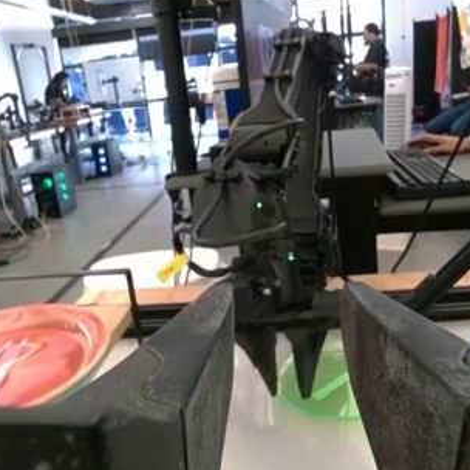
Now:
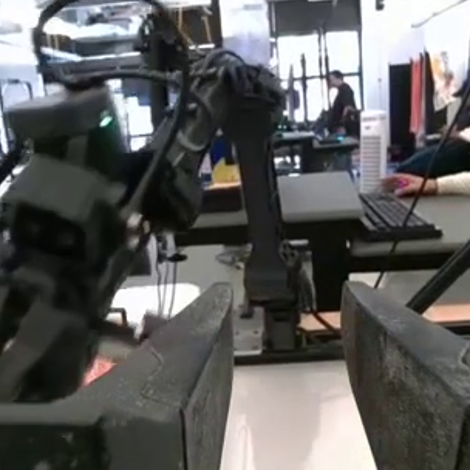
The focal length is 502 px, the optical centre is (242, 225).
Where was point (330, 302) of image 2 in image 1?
[355, 265]
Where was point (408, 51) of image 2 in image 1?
[434, 6]
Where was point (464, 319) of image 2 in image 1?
out of view
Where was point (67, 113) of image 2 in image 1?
moved
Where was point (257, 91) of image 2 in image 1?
moved
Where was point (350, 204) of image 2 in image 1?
[376, 160]
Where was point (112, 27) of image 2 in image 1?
out of view
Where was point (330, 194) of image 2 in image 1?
[354, 150]
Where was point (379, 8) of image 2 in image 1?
out of view
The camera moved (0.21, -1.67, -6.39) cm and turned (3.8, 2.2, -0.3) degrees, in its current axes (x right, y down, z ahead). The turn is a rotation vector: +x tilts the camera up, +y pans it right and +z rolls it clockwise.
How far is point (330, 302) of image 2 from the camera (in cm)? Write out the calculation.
In image 1: (355, 265)
Lens distortion: small
Without the rotation = (355, 265) rotated by (-3.8, -2.2, 0.3) degrees = (335, 299)
Disparity in x = 335 - 330 = 5 px, too small to triangulate
Depth by eye ~ 105.4 cm
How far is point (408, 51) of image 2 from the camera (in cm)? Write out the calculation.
In image 1: (434, 6)
Lens distortion: small
Without the rotation = (434, 6) rotated by (-3.8, -2.2, 0.3) degrees = (409, 48)
Disparity in y = 48 - 51 = -3 px, too small to triangulate
Depth by eye ~ 546.7 cm
